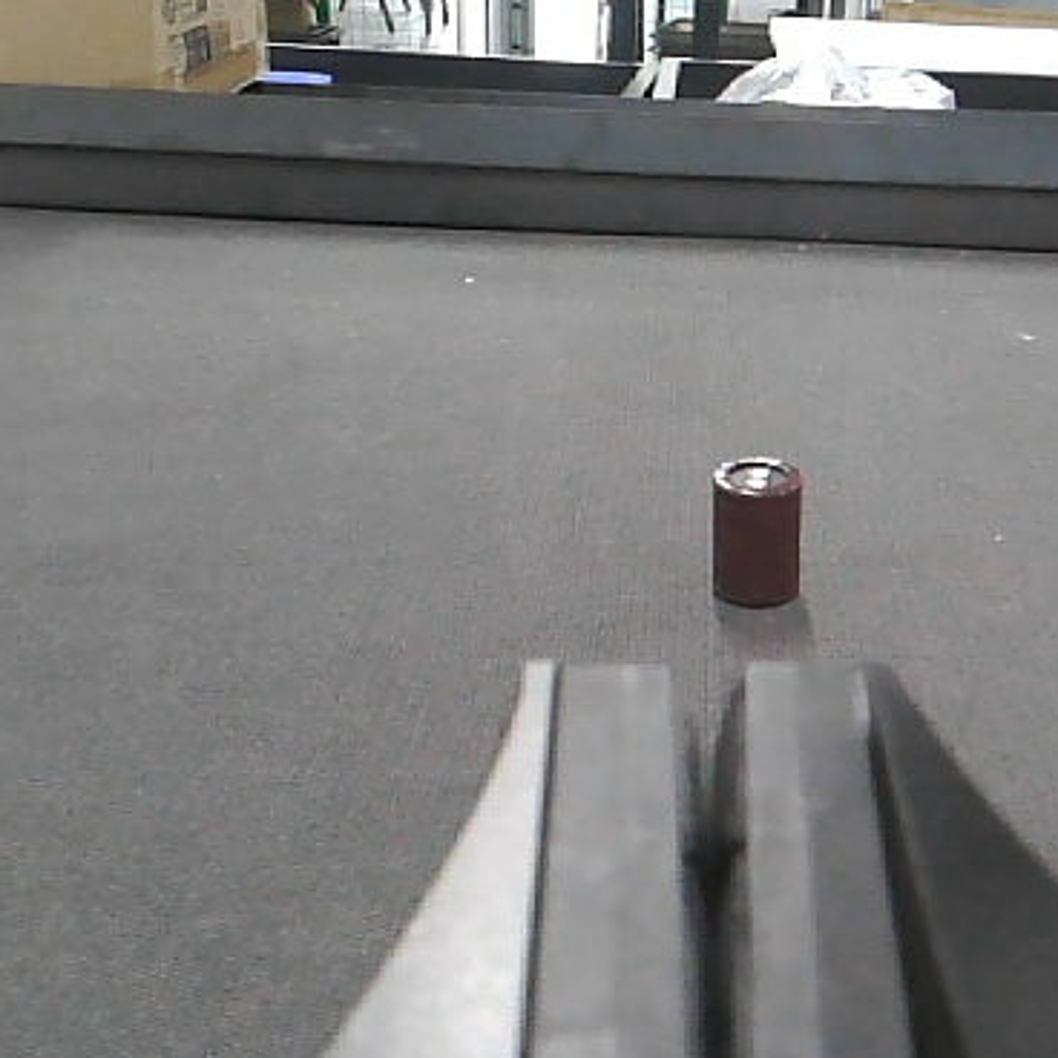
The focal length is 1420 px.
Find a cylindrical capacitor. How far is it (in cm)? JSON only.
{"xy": [763, 536], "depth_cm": 45.7}
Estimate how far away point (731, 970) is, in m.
0.08
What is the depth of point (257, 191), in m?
0.89
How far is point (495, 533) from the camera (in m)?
0.51
